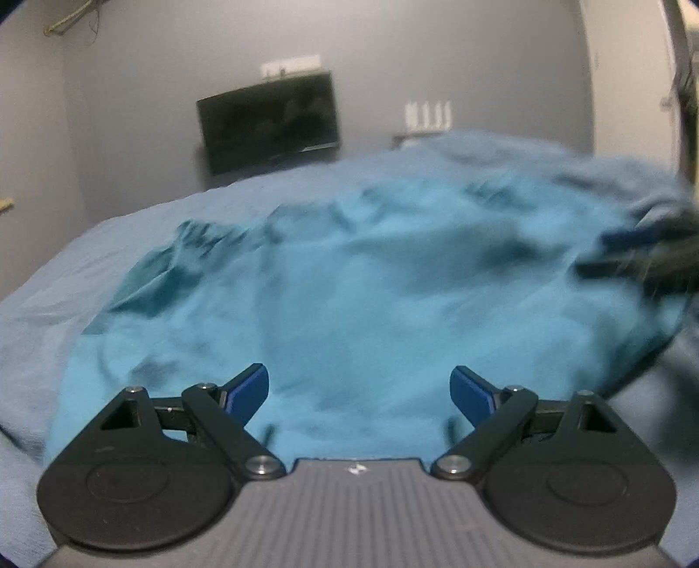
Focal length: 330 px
In camera coordinates, pixel (443, 63) has a depth of 1.65 m.
In terms of distance to the camera, between the dark screen near (269, 122) and the grey-blue blanket near (88, 262) the larger belongs to the dark screen.
Seen from the camera, the white router near (428, 116) lies at a depth of 1.81 m.
Pixel (348, 115) has a depth from the camera of 1.77 m.
Between pixel (176, 264) and pixel (439, 194), the nearer to the camera turns out to be pixel (176, 264).
